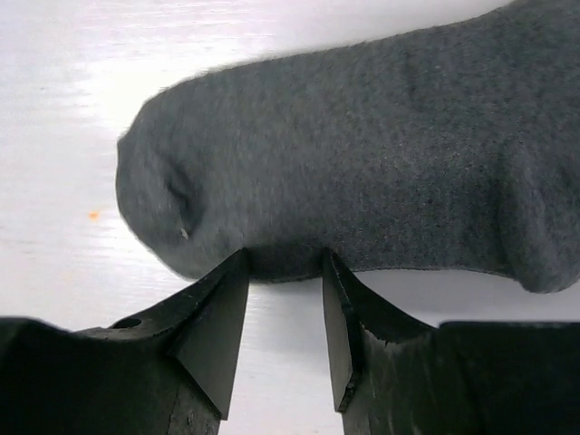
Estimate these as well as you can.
Operator: Who is nearer to the camera, pixel <172, 273> or pixel <343, 265>? Use a full sentence.
Robot: Comparing pixel <172, 273> and pixel <343, 265>, the smaller distance from the camera belongs to pixel <343, 265>.
Operator: Who is nearer to the camera, pixel <70, 114> or pixel <296, 364>? Use a full sentence.
Robot: Comparing pixel <70, 114> and pixel <296, 364>, the smaller distance from the camera belongs to pixel <70, 114>.
Operator: Estimate the distance between the camera and pixel <101, 188>. Tell me briefly.
Robot: The depth of pixel <101, 188> is 15.5 centimetres.
Operator: Give me the depth of pixel <394, 280>. Use a full sentence.
Robot: Relative to the camera, pixel <394, 280> sits at a depth of 15.1 centimetres.
Operator: So how far away from us is pixel <256, 313> in this picture? Tell me briefly.
Robot: In camera coordinates, pixel <256, 313> has a depth of 16.5 centimetres.
Operator: distance from pixel <296, 364> to pixel <343, 265>? Tell me briefly.
Robot: As the crow flies, pixel <296, 364> to pixel <343, 265> is 7.3 centimetres.
Operator: How far is pixel <70, 114> away from pixel <172, 273>? Use a full sentence.
Robot: A straight line from pixel <70, 114> to pixel <172, 273> would be 8.0 centimetres long.
